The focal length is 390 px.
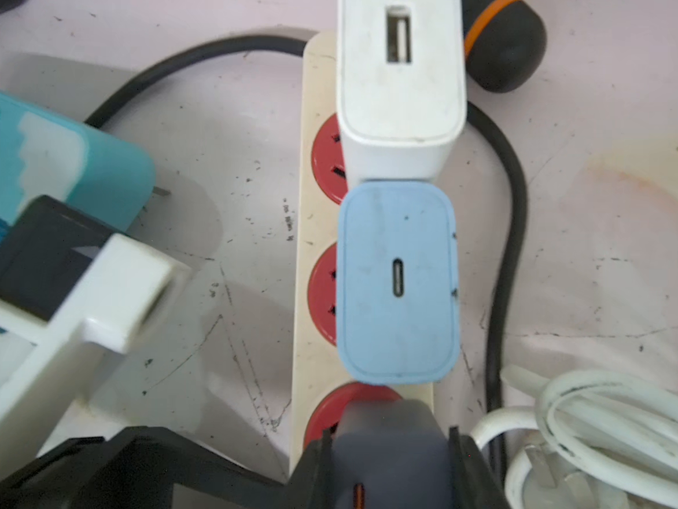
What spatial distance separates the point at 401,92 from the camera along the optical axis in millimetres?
79

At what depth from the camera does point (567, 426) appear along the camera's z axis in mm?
125

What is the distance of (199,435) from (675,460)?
19.5 cm

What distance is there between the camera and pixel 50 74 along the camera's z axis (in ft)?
0.786

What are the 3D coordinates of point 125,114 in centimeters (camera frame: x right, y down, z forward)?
(-11.3, -7.1, 22.3)

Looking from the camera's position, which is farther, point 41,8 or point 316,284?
point 41,8

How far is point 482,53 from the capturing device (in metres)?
0.142

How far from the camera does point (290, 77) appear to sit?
0.644 feet

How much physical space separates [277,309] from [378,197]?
0.377 feet

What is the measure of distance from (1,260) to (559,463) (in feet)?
0.610

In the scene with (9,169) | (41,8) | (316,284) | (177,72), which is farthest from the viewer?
(41,8)

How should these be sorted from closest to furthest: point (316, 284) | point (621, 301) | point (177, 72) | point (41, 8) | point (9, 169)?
point (316, 284) → point (621, 301) → point (9, 169) → point (177, 72) → point (41, 8)

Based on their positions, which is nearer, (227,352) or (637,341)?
(637,341)

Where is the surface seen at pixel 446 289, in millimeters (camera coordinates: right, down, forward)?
(24, 7, 85)

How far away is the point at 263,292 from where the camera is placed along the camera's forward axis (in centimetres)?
19.4

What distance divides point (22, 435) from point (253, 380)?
0.085m

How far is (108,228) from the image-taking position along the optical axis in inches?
5.10

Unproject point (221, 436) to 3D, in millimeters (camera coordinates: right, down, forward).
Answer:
(-54, 81, 197)

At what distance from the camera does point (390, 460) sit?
0.086 meters

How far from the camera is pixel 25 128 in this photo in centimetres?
18.2

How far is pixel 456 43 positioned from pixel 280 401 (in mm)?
161

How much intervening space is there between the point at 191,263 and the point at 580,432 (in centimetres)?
18.2

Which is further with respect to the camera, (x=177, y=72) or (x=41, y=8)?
(x=41, y=8)
